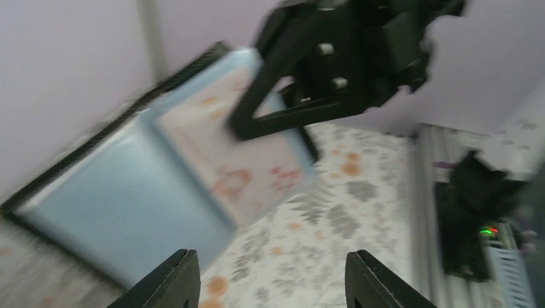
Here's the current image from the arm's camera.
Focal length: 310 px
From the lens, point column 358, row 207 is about 22.3 inches away.
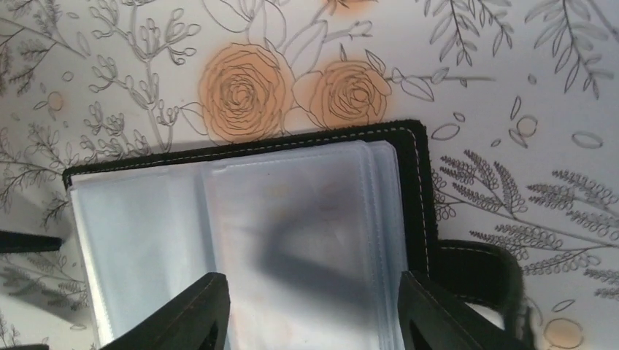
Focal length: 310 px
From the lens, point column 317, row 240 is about 4.4 inches away.
